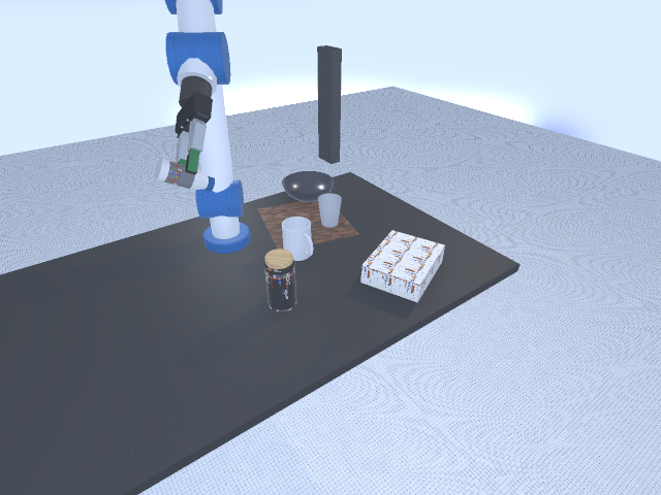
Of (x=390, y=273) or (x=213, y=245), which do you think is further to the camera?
(x=213, y=245)

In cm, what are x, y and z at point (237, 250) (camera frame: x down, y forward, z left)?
(0.8, 123.5, 28.2)

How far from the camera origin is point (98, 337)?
0.95 meters

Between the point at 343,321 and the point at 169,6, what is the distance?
84.7 cm

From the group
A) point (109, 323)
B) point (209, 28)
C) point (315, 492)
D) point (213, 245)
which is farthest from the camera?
point (315, 492)

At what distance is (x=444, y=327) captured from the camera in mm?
2284

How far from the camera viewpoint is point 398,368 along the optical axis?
2.04 m

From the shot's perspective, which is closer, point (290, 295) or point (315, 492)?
point (290, 295)

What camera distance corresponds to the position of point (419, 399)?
6.227 feet

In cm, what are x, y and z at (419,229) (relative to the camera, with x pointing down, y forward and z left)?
(-6.0, 135.1, -29.5)

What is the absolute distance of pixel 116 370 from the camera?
2.852 ft

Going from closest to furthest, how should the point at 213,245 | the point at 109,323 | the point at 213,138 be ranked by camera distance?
1. the point at 109,323
2. the point at 213,138
3. the point at 213,245

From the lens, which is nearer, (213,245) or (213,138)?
(213,138)

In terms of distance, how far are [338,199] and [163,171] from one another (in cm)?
65.6

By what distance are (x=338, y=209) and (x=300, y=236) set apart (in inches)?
8.81

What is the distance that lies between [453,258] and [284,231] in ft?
1.66

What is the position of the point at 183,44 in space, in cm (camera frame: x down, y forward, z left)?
(-43.2, 87.1, 31.3)

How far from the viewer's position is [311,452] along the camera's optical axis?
1.69 m

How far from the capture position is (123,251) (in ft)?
4.07

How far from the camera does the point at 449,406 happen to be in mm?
1867

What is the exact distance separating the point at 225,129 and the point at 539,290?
2.23 meters

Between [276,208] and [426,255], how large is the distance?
0.59m

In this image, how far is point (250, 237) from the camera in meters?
1.29
